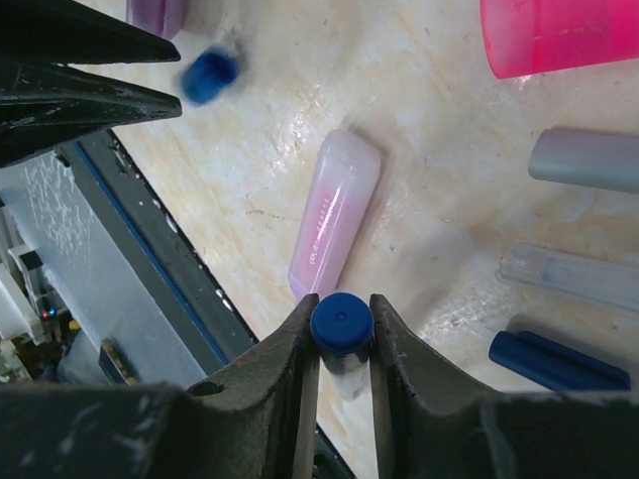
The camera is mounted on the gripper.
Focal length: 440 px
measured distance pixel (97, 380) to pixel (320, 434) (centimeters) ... 78.7
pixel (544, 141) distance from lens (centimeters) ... 10.1
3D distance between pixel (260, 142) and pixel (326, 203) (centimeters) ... 5.5
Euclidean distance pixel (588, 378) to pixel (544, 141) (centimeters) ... 7.0
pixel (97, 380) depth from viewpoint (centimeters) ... 91.4
